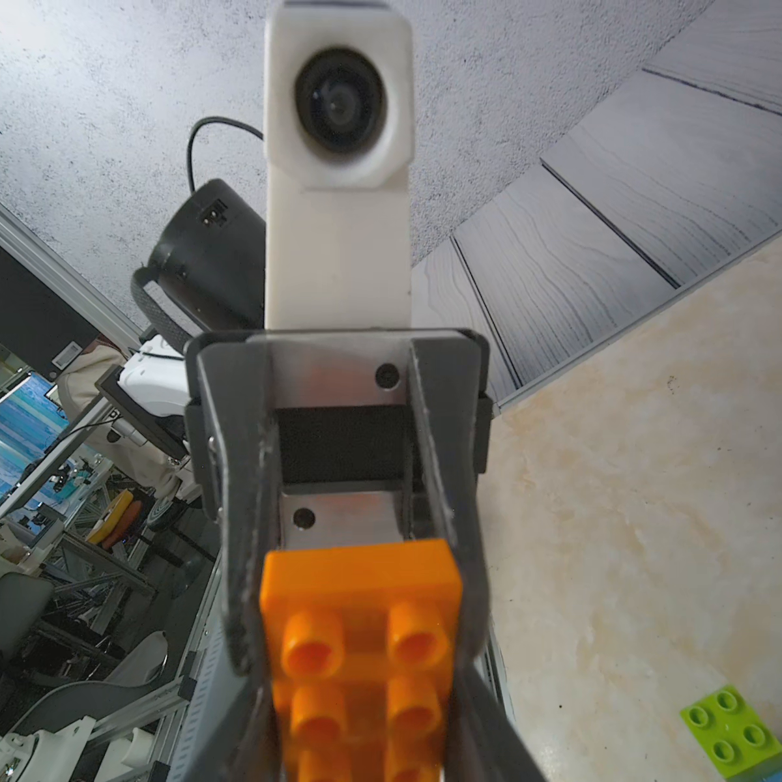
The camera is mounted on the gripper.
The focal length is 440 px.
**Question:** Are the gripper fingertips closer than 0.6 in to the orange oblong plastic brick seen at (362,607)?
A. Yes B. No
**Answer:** B. No

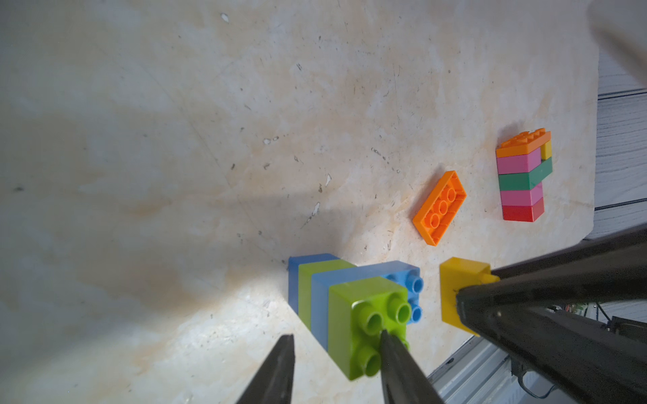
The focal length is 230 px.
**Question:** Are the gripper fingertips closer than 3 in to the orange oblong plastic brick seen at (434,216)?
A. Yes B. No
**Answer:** B. No

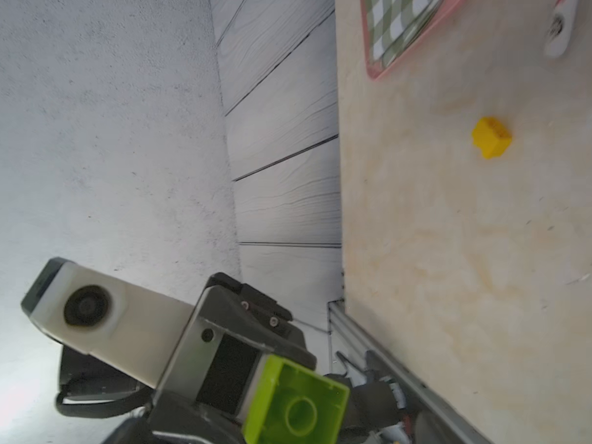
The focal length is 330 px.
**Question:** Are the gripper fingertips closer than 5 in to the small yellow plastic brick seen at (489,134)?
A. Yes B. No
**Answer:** B. No

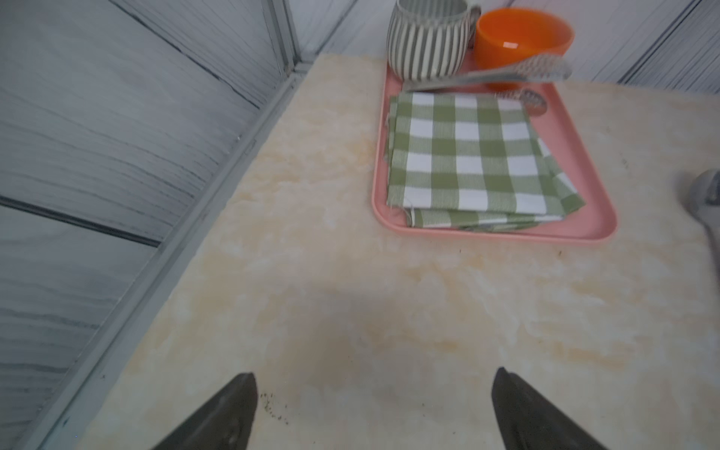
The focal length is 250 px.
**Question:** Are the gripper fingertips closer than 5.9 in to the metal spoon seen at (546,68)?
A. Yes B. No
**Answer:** B. No

